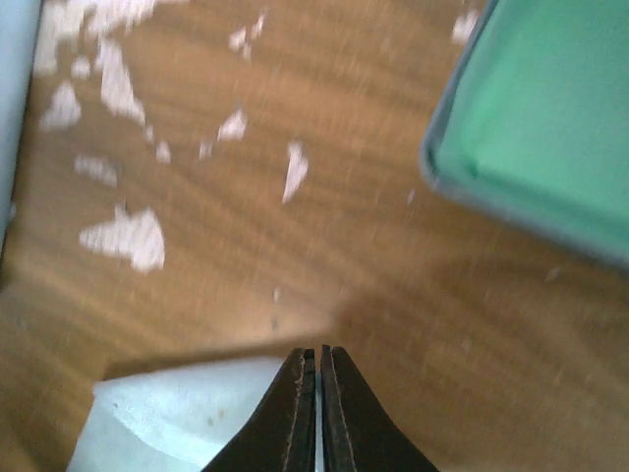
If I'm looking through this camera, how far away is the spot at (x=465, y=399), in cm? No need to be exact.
10 cm.
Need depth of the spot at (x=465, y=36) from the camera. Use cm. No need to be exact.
10 cm.
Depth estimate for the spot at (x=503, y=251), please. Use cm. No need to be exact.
10 cm.
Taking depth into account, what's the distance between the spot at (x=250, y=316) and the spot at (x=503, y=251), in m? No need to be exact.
0.07 m.
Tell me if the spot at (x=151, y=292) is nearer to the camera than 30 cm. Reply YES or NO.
YES.
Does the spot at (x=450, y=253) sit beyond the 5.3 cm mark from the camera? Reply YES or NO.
YES.
